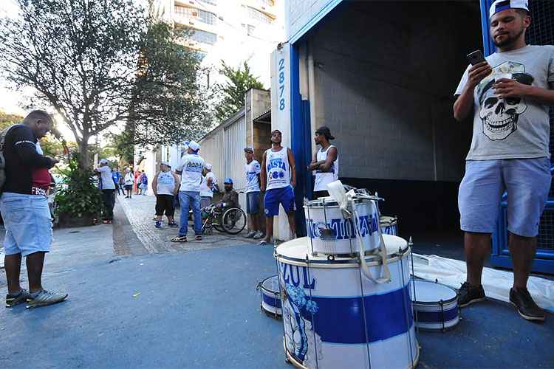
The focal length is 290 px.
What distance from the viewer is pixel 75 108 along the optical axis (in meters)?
8.33

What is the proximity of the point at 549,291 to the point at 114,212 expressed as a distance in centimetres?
1147

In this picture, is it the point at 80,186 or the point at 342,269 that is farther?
the point at 80,186

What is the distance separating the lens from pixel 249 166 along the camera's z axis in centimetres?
571

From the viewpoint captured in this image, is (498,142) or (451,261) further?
(451,261)

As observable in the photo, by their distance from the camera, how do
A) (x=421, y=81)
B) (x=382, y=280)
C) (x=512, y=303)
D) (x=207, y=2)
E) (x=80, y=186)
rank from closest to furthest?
(x=382, y=280) → (x=512, y=303) → (x=421, y=81) → (x=80, y=186) → (x=207, y=2)

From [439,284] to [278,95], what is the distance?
400 centimetres

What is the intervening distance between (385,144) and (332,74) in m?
1.80

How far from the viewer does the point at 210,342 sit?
1.73 metres

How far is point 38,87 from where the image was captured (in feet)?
25.9

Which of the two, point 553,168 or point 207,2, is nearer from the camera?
point 553,168

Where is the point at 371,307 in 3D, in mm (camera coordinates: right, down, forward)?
(394, 515, 1229)

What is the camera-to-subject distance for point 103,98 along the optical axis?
8625 millimetres

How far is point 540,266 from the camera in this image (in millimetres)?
2641

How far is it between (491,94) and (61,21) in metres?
9.64

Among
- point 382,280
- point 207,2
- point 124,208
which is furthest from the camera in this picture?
point 207,2

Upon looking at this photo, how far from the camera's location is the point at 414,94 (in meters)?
6.53

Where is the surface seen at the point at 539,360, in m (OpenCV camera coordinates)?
(1.29, 0.86, 1.44)

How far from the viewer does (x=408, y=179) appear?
6.28m

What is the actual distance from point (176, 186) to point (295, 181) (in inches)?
163

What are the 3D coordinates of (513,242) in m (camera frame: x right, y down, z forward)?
(1.54, 0.38, 1.92)

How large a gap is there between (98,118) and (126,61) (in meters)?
1.88

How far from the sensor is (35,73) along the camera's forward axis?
777 centimetres
